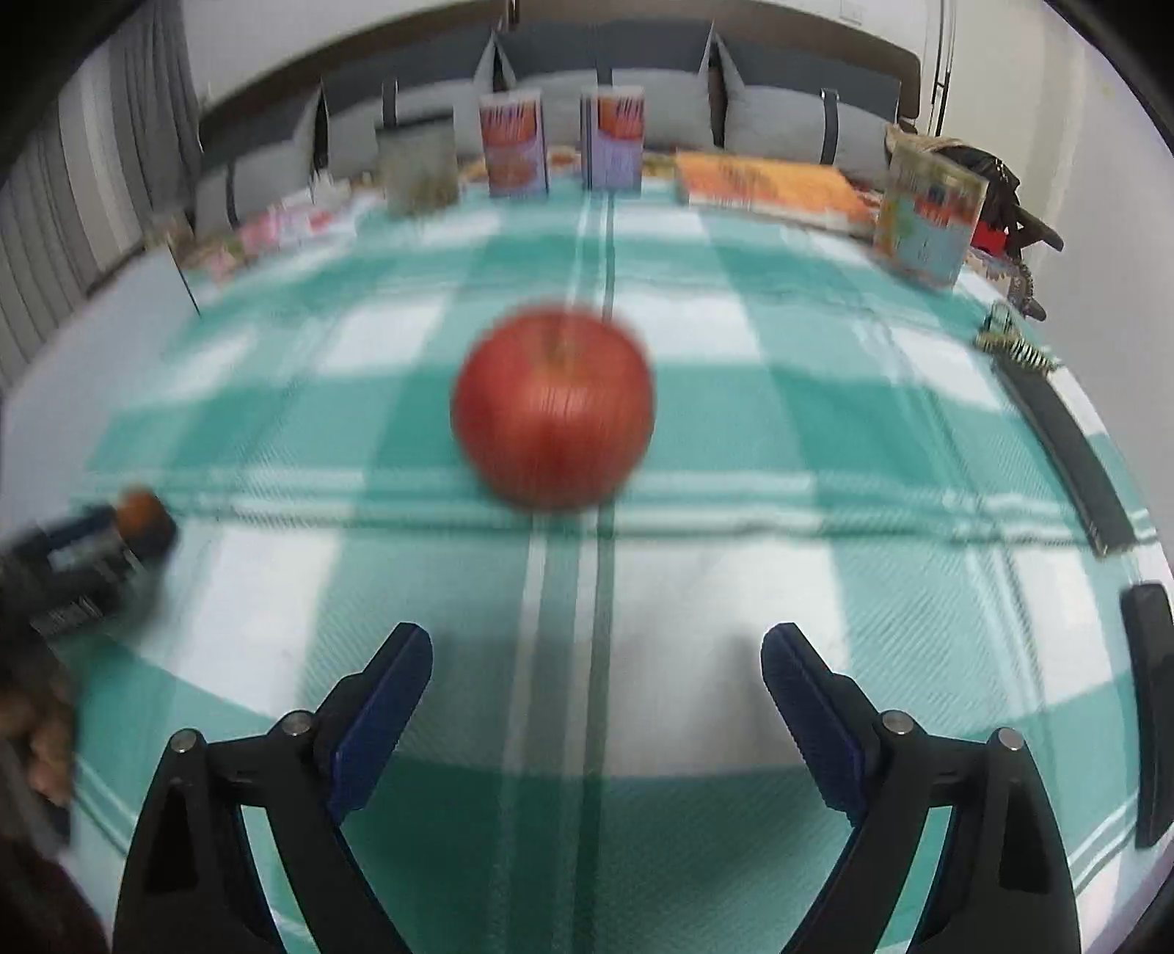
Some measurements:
Edge to edge, the red fruit located at x=552, y=398 spans 0.06 m.
From the viewpoint of this photo, the orange book is 0.35 m away.
The distance of the red fruit located at x=552, y=398 from the orange book located at x=789, y=190 is about 0.43 m.
